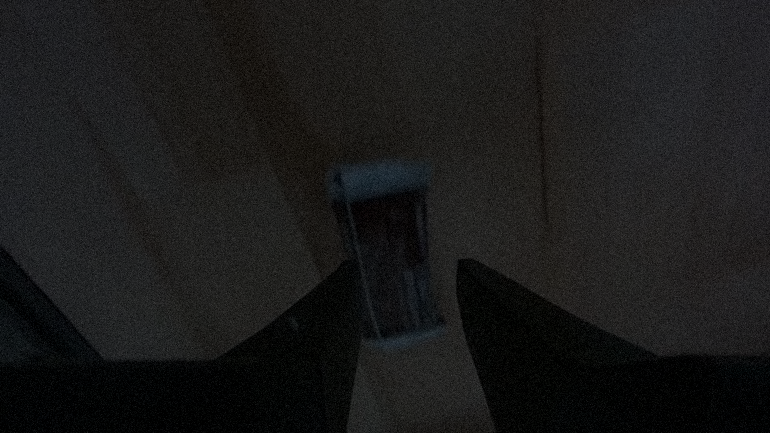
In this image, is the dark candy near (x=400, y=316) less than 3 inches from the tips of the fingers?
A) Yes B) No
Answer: A
